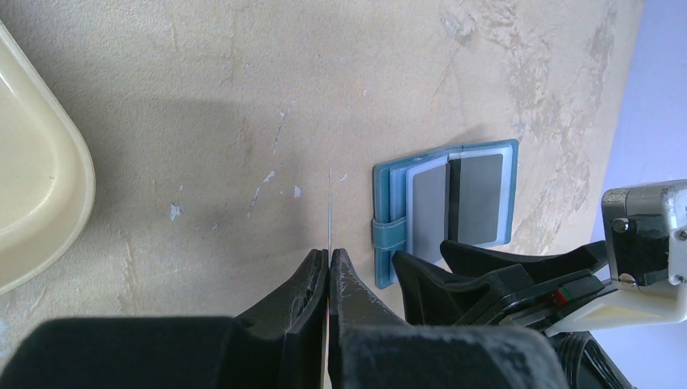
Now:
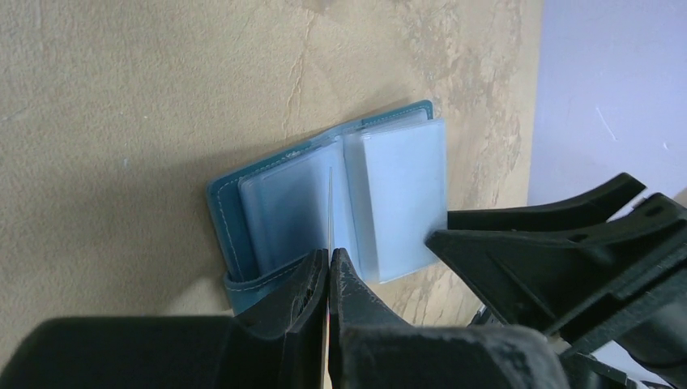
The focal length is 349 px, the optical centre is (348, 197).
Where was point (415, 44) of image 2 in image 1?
[513, 79]
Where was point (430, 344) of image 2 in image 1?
on the gripper
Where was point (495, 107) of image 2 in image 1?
[568, 148]
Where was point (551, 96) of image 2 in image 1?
[624, 158]
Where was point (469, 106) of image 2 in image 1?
[546, 138]
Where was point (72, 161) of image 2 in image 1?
[349, 83]
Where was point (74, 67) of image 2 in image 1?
[362, 43]
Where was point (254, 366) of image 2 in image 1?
on the gripper
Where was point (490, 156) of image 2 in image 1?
[558, 187]
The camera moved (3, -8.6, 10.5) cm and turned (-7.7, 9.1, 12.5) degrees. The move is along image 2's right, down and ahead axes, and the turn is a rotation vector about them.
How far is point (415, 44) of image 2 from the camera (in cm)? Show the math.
Same point in image 1: (513, 79)
Lens distortion: small
Without the rotation = (513, 79) rotated by (7.7, -9.1, -12.5) degrees = (424, 4)
Shift in y = 4 − 44 = -40 px
Pixels from centre = 4 − 197 = -193 px
Depth = (focal length × move down − pixels from centre × move ahead) / shift = (349 × (-8.6) − (-193) × 10.5) / (-40) = (-3001.4 − (-2026.5)) / (-40) = -974.9 / (-40) = 24.4 cm
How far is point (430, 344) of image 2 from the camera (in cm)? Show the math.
Same point in image 1: it moves with the camera, so can't triangulate
Estimated depth ≈ 3.1 cm
